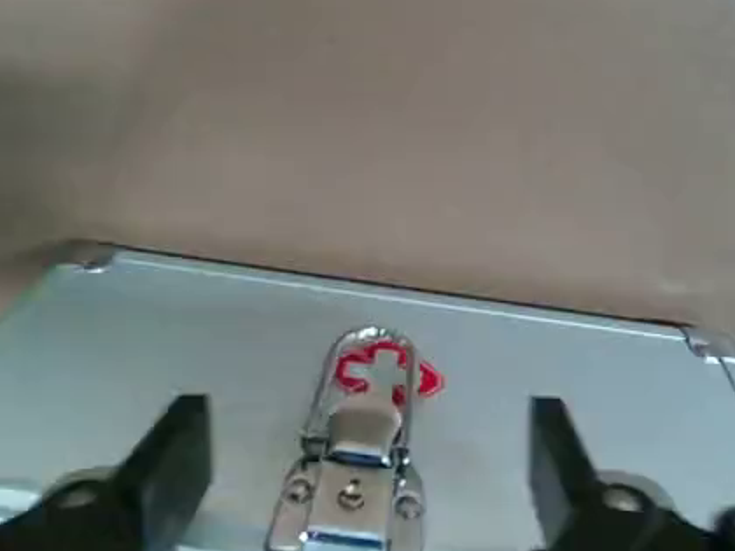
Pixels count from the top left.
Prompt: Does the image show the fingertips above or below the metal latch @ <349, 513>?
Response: Above

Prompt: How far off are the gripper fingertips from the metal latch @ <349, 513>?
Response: Approximately 0.02 m

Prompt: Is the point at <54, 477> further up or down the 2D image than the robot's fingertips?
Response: Down

